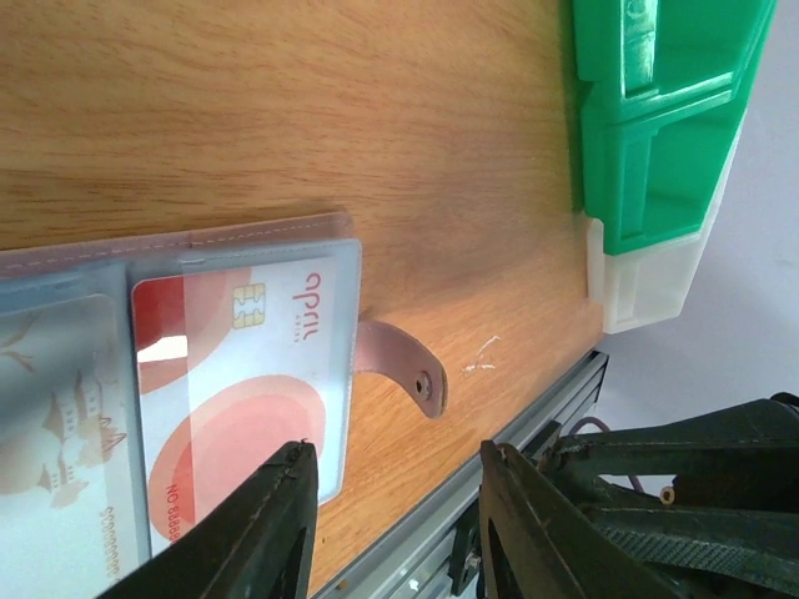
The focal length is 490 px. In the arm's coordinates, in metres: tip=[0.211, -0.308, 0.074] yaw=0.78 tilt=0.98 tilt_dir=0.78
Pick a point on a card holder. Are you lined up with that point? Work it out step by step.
Card holder: at (165, 358)
Spot straight below the gripper: (225, 377)
Gap right in the picture ≈ -0.013 m
Gap up in the picture ≈ 0.011 m
Picture right, in the arm's axes = (cos(yaw), sin(yaw)) = (cos(0.78), sin(0.78)) = (0.711, 0.703)
Picture up, in the arm's axes = (-sin(yaw), cos(yaw)) = (-0.703, 0.711)
Move = gap right * picture right + gap up * picture up = -0.013 * (0.711, 0.703) + 0.011 * (-0.703, 0.711) = (-0.017, -0.001) m
Target = tip + move = (0.211, -0.308) + (-0.017, -0.001) = (0.194, -0.309) m
Distance to move = sqrt((-0.017)^2 + (-0.001)^2) = 0.017 m
Lined up (within 0.02 m)? 0.017 < 0.02, so yes
